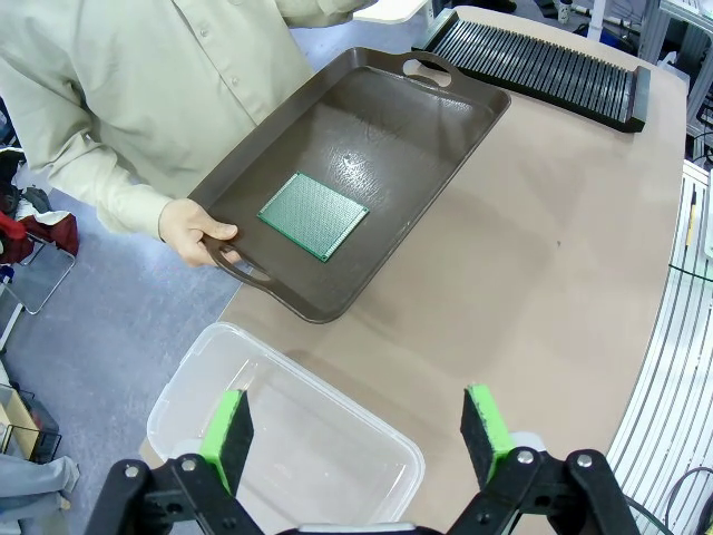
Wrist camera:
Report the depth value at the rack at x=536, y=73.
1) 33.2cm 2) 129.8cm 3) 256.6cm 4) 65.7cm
4)
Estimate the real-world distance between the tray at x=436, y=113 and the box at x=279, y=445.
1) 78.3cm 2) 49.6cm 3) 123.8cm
2)
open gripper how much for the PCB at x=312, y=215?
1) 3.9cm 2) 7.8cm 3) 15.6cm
2)
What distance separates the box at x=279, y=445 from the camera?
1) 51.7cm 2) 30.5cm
1)
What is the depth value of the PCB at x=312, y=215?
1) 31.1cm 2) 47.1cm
2)
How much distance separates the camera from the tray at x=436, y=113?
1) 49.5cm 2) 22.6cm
1)
